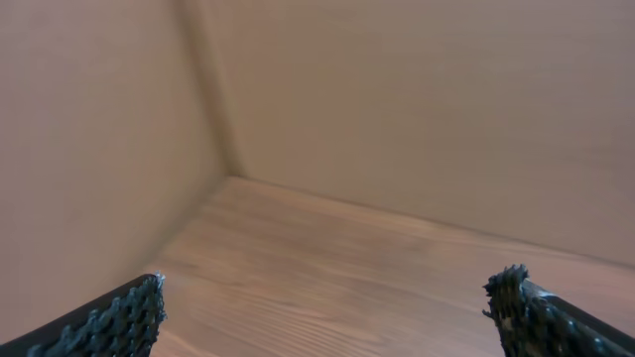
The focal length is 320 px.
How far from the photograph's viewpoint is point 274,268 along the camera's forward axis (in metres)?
0.61

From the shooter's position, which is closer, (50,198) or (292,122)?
(50,198)

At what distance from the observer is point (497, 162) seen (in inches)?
20.27

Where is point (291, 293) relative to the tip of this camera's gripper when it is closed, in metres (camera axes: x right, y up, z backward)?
(-0.047, -0.165, -0.468)

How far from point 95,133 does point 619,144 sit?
777 mm

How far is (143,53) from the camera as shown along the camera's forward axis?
580 mm

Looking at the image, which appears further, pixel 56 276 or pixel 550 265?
pixel 550 265

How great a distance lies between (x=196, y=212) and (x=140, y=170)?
0.17m

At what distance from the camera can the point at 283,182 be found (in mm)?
777

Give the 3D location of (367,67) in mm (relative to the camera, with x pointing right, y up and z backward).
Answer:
(78, 178, -514)

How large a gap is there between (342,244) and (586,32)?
0.48 m

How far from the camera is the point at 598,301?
0.49 metres

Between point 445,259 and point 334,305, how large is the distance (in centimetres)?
21.7

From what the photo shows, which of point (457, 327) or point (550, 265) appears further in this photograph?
point (550, 265)

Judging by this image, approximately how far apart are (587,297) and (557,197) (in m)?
0.16

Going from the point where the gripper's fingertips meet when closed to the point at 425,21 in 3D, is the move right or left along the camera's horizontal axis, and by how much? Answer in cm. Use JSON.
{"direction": "right", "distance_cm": 14.6}

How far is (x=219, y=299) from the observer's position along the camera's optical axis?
22.44 inches

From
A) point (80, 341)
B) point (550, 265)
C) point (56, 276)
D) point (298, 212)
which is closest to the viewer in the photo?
point (80, 341)

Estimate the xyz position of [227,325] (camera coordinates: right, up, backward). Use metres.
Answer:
(-0.150, -0.243, -0.531)

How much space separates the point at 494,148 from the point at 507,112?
0.06 m

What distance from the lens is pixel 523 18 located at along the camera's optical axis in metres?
0.39

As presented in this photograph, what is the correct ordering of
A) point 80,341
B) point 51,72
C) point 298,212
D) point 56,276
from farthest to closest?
point 298,212 → point 56,276 → point 51,72 → point 80,341

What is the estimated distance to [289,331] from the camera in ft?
1.68

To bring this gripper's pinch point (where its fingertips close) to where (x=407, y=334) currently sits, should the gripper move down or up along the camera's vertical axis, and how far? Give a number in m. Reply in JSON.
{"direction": "down", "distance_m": 0.203}

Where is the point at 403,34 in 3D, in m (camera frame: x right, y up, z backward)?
(0.121, 0.208, -0.459)

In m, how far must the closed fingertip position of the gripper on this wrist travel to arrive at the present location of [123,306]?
0.05

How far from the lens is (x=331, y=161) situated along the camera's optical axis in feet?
2.19
